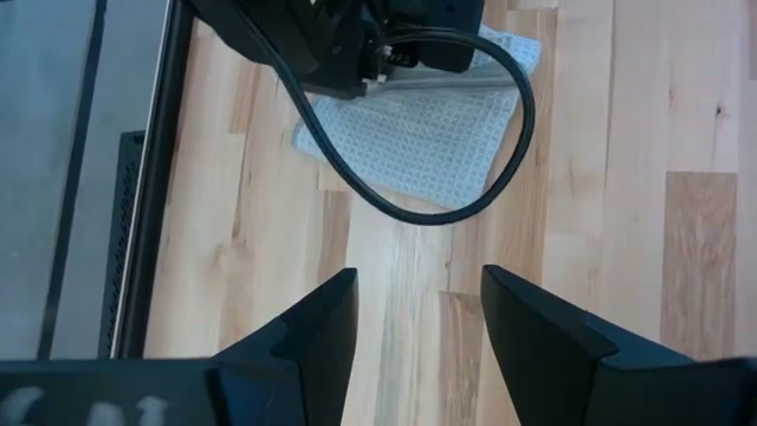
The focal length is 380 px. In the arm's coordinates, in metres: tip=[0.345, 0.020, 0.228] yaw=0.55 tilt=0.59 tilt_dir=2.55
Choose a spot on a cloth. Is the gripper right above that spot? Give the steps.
Cloth: at (416, 134)
Spot straight below the gripper: (467, 286)
Offset right in the image: about -0.041 m
Offset up in the image: about 0.140 m
Image right, in the arm's axes = (cos(yaw), sin(yaw)) = (cos(0.55), sin(0.55)) = (0.853, 0.523)
Image up, in the arm's axes = (-sin(yaw), cos(yaw)) = (-0.523, 0.853)
Move = offset right * image right + offset up * image up = -0.041 * (0.853, 0.523) + 0.140 * (-0.523, 0.853) = (-0.108, 0.098) m
Goal = tip + move = (0.345, 0.020) + (-0.108, 0.098) = (0.237, 0.118) m
Length of the move = sqrt((-0.108)^2 + 0.098^2) = 0.146 m
Lined up (within 0.02 m)? 0.146 >= 0.02, so no
